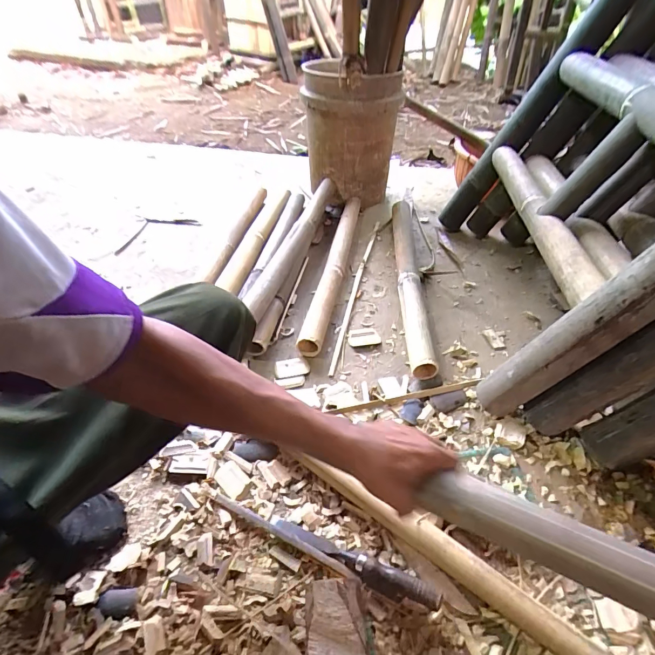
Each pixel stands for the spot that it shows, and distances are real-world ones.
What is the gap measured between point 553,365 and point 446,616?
371mm

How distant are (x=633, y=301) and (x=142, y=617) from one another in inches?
28.89

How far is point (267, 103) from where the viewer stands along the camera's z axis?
2.319 metres

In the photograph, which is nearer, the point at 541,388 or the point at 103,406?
the point at 103,406

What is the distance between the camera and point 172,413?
0.367 meters

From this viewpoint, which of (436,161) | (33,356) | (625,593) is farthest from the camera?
(436,161)

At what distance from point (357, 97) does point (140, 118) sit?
1.951 meters

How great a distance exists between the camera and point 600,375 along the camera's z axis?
567 millimetres

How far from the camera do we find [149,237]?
44.16 inches

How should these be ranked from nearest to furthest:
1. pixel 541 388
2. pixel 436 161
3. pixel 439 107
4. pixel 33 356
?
pixel 33 356 < pixel 541 388 < pixel 436 161 < pixel 439 107

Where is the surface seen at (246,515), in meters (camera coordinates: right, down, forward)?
(-0.118, 0.275, 0.569)

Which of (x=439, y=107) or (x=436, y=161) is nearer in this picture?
(x=436, y=161)

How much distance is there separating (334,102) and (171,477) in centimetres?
96.2

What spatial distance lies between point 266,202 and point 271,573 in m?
1.034

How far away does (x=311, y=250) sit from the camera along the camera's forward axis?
42.19 inches

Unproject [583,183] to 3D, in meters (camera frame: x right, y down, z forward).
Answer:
(0.438, -0.247, 0.666)

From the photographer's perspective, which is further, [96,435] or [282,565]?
[282,565]

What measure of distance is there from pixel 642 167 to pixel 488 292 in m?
0.362

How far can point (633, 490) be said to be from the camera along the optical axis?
1.949 feet

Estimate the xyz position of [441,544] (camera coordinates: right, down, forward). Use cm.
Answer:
(14.8, 28.2, 50.6)

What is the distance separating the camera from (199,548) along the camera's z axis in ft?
1.776

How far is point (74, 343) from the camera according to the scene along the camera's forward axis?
0.860ft

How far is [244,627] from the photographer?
475 mm
